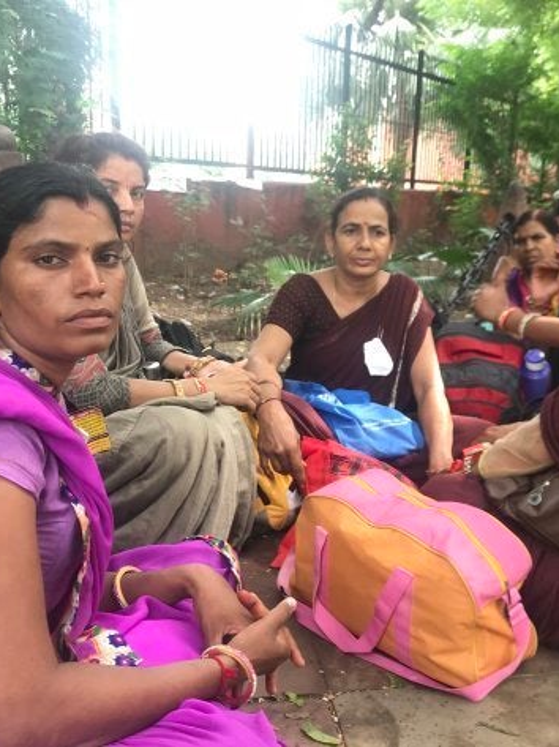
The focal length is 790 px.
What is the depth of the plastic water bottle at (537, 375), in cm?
377.7
